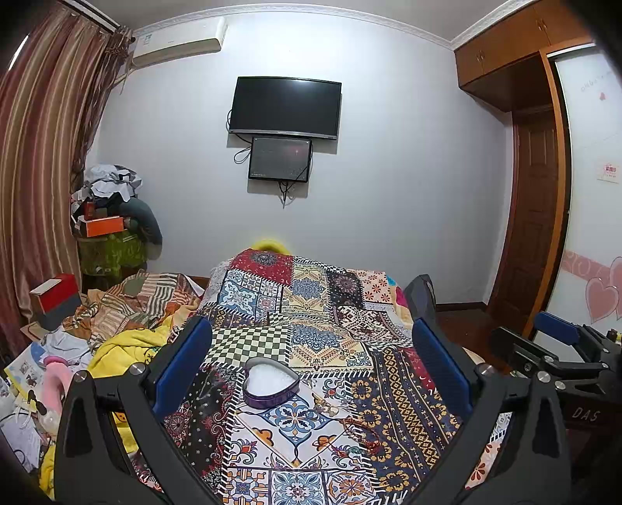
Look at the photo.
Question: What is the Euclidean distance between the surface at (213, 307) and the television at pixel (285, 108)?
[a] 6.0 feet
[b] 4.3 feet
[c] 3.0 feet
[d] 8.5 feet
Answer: b

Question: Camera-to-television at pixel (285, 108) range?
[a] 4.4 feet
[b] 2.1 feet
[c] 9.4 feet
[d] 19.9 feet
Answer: a

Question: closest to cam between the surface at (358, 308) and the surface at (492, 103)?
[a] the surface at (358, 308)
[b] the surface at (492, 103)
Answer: a

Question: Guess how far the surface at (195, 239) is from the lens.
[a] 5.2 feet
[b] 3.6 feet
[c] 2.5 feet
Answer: a

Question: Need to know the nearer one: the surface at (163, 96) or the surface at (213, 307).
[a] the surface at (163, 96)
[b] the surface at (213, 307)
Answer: b

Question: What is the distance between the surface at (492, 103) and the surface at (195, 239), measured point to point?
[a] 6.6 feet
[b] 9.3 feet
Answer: b

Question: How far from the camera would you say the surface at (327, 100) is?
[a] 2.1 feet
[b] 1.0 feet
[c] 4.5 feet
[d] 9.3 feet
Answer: c

